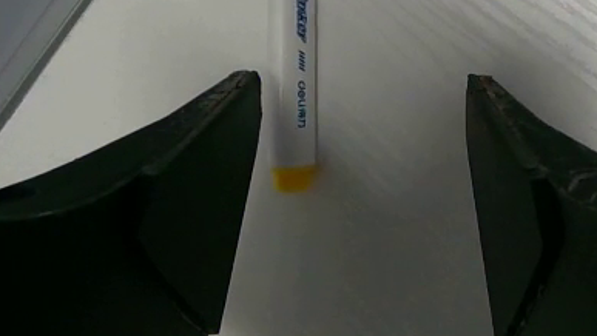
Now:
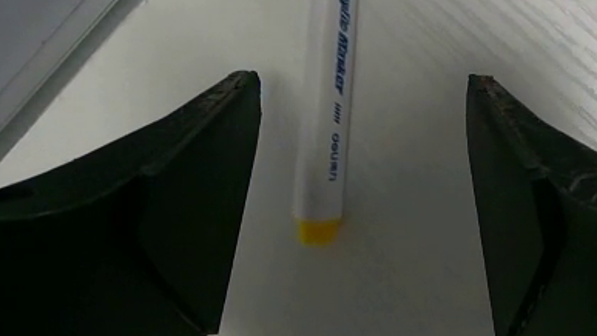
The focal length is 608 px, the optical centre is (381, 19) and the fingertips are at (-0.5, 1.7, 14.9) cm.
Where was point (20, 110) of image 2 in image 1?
[11, 98]
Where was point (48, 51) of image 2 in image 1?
[35, 37]
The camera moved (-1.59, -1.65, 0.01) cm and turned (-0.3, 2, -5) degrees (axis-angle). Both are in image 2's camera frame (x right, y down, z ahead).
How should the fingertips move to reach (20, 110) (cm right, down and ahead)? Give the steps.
Same point in image 1: (11, 98)
Lens distortion: small
With the camera's turn undone = (11, 98) rotated by (0.3, -2, 5) degrees = (-24, 62)
Disparity in y = 62 - 110 = -48 px
Pixels from centre = 62 - 19 = 43 px
Depth = (focal length × move down - pixels from centre × move ahead) / disparity = (608 × (-1.65) - 43 × 0.01) / (-48) = (-1003.2 - 0.43) / (-48) = -1003.63 / (-48) = 20.9 cm
Right of the camera ≈ -12.6 cm
Down from the camera ≈ 3.1 cm
From the fingertips = (right, down, depth) - fingertips = (-12.6, 3.1, 20.9) - (-0.5, 1.7, 14.9) = (-12.1, 1.4, 6.0) cm
Is that point where the fingertips would close? no
